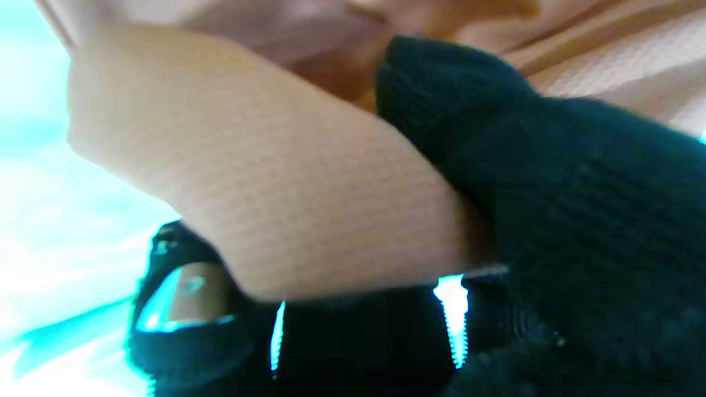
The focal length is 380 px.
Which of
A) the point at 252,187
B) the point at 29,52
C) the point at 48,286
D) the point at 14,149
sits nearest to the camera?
the point at 252,187

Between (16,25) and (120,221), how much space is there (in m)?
0.167

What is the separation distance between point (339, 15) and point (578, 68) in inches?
3.43

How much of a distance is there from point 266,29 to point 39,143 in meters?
0.081

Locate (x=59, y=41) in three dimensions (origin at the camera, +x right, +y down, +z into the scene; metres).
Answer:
(-0.067, -0.036, 0.091)

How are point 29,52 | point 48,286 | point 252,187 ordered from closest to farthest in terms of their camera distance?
point 252,187, point 29,52, point 48,286

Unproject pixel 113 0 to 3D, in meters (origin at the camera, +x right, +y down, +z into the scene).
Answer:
(-0.051, -0.043, 0.084)

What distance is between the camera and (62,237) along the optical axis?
0.721 ft

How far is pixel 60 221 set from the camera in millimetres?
192

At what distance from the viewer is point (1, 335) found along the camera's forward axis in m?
0.415

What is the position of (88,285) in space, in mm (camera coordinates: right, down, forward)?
(-241, 79, 372)

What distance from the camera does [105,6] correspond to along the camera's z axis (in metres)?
0.085

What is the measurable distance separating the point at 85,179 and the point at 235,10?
0.335 feet

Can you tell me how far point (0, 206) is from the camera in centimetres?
15.9

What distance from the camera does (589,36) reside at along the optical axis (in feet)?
0.417

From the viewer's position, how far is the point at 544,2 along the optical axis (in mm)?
119

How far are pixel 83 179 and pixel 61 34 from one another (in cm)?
8.5

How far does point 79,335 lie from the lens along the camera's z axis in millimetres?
454

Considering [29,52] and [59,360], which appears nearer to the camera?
[29,52]

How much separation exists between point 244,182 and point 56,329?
0.518 metres

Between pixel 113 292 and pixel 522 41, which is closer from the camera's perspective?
pixel 522 41

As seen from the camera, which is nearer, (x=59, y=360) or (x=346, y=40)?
(x=346, y=40)

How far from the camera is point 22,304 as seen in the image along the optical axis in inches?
13.81
